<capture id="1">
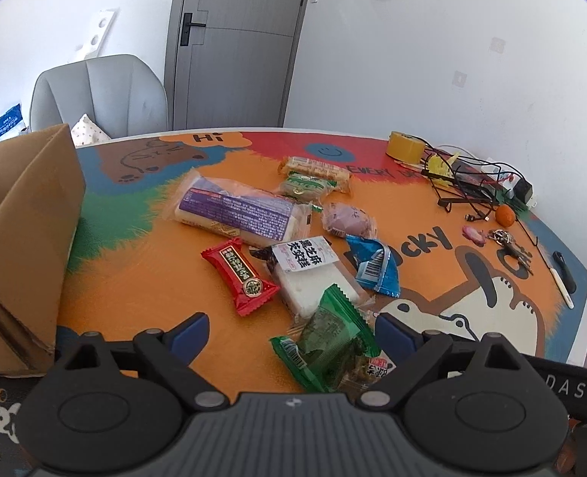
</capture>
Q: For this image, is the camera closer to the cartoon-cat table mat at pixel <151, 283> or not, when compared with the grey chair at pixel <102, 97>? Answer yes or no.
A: yes
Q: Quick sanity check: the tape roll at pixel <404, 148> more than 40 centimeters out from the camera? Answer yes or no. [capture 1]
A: yes
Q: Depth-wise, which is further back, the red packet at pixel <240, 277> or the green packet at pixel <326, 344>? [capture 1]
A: The red packet is the more distant one.
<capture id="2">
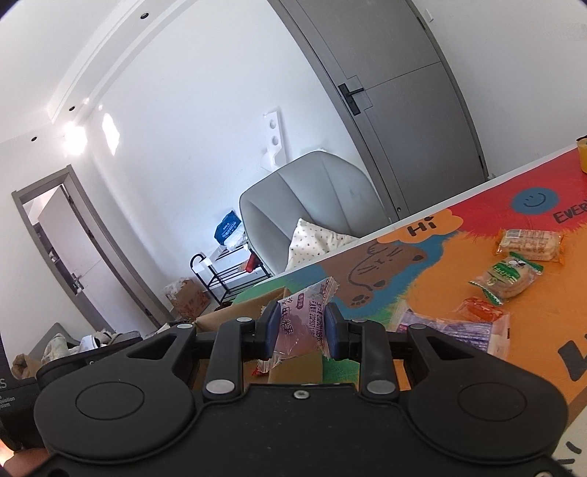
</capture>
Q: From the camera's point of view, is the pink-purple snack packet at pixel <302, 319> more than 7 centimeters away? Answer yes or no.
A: yes
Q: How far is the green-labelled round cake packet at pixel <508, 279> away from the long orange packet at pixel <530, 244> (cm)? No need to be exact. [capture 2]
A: 7 centimeters
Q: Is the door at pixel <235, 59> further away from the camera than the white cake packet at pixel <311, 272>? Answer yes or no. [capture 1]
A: yes
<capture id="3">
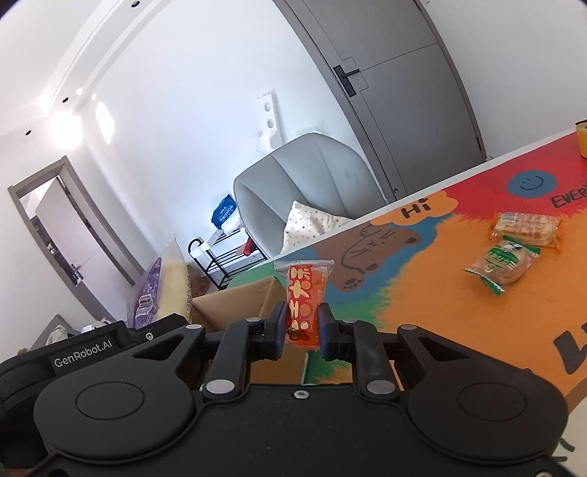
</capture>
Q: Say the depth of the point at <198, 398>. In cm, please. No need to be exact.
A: Roughly 5 centimeters.
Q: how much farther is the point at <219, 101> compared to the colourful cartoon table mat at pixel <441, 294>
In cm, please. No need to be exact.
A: I'd say 141 centimeters.
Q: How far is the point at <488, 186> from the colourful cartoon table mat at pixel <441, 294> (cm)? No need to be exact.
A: About 23 centimeters apart.
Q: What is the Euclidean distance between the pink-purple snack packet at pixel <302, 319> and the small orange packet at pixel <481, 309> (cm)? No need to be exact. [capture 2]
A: About 20 centimeters, straight-line.
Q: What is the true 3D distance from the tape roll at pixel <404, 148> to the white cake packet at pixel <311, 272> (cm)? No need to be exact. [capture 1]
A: Looks like 43 centimeters.
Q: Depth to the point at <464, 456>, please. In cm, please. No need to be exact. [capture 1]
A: The camera is 3 centimeters from the point at <464, 456>.
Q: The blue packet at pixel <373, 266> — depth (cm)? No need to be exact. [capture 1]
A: Roughly 22 centimeters from the viewpoint.
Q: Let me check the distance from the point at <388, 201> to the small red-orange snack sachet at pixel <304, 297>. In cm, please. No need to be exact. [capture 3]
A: About 190 centimeters.
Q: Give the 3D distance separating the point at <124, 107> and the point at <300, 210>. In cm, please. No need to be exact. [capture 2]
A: About 201 centimeters apart.
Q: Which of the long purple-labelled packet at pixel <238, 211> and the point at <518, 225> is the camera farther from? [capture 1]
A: The point at <518, 225>.
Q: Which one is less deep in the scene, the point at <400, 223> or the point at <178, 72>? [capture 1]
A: The point at <400, 223> is nearer.
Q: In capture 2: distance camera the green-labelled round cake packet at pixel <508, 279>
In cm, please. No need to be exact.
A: 23 centimeters.
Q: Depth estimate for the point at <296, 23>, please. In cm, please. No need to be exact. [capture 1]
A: Looks like 149 centimeters.
